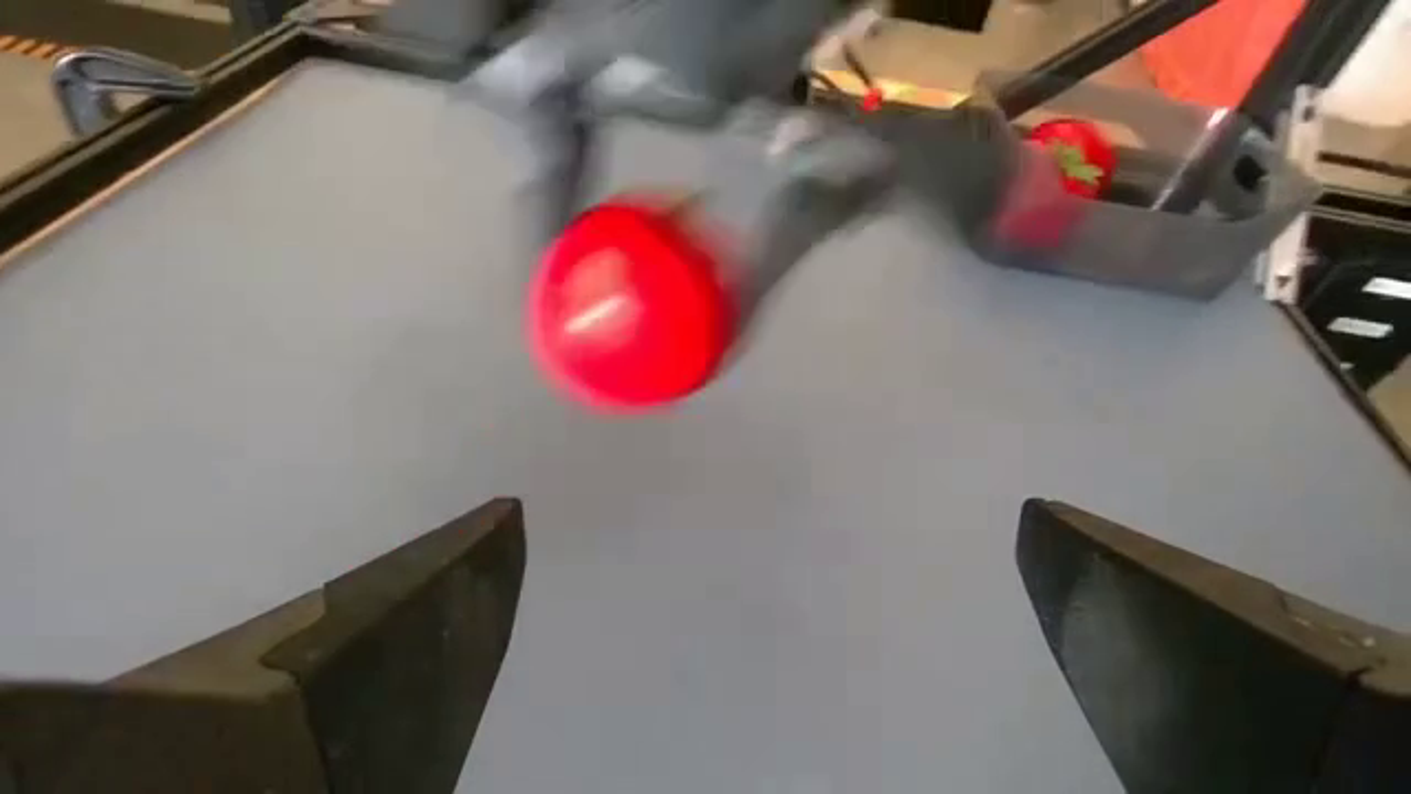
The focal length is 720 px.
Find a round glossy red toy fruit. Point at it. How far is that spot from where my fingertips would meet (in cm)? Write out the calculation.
Where the fingertips would meet: pixel (777, 530), depth ≈ 11.0 cm
Round glossy red toy fruit: pixel (629, 298), depth ≈ 19.3 cm
Ahead = object depth - fingertip depth = 19.3 - 11.0 = 8.3 cm
Right of the fingertips ≈ -3.2 cm
Down from the fingertips ≈ -4.8 cm
Total distance = √(ahead² + right² + down²) = √(8.3² + (-3.2)² + (-4.8)²) = 10.1 cm
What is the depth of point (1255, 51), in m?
0.519
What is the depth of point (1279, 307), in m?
0.489
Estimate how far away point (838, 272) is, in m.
0.441
